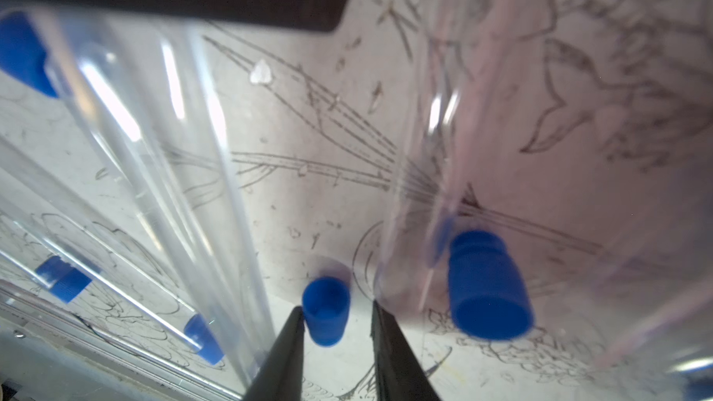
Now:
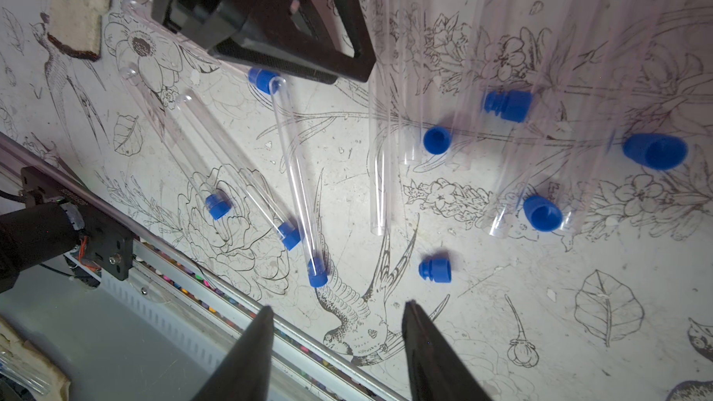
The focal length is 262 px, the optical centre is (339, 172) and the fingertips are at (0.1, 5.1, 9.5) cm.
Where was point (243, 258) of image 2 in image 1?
[146, 327]
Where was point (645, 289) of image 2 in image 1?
out of view
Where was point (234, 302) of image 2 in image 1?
[155, 361]
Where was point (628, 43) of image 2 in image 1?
out of view
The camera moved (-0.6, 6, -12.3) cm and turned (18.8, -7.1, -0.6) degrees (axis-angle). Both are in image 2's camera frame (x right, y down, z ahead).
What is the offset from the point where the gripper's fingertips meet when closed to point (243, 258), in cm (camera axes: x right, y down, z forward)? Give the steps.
Same point in image 1: (146, 327)
Lens distortion: small
Without the rotation = (146, 327) rotated by (-18.8, 7.1, 0.6) degrees = (143, 449)
Disparity in y = 449 - 258 = 191 px
Pixels from centre = 449 - 172 = 277 px
Depth = (focal length * move down - pixels from centre * move ahead) / disparity = (262 * 6 - 277 * (-12.3)) / 191 = (1572 - (-3407.1)) / 191 = 4979.1 / 191 = 26.1 cm
Right of the camera ~ -9.6 cm
Down from the camera ~ 8.0 cm
From the fingertips = (right, down, depth) - fingertips = (-9.6, 8.0, 26.1) - (0.1, 5.1, 9.5) = (-9.7, 2.9, 16.6) cm
Between the fingers? no
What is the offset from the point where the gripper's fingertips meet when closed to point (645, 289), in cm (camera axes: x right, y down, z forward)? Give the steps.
Same point in image 1: out of view, so can't triangulate
Estimated depth ~ 15.3 cm
Right of the camera ~ 17.9 cm
Down from the camera ~ 6.4 cm
From the fingertips = (right, down, depth) - fingertips = (17.9, 6.4, 15.3) - (0.1, 5.1, 9.5) = (17.8, 1.3, 5.8) cm
Between the fingers? no
